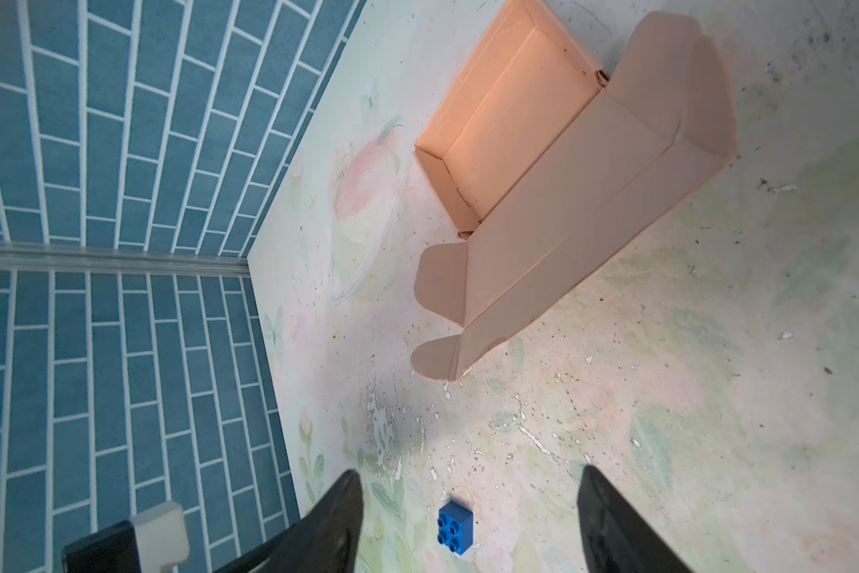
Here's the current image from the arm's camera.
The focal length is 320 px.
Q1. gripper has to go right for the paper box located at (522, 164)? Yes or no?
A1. Yes.

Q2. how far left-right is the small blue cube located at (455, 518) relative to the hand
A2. 0.3 in left.

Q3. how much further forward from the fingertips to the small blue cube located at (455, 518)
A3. 5.5 in.

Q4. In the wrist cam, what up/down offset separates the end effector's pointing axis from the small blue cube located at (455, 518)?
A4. 9.7 in down.

